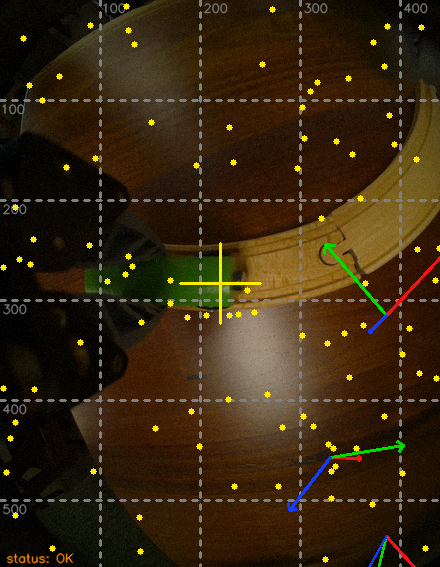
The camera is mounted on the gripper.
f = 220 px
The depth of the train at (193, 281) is 96 mm.
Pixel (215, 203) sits 139 mm from the camera.
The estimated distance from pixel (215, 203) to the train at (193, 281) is 67 mm.
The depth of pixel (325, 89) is 123 mm.
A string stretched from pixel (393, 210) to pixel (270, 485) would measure 203 mm.
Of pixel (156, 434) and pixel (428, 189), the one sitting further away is pixel (156, 434).
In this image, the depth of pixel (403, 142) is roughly 114 mm.
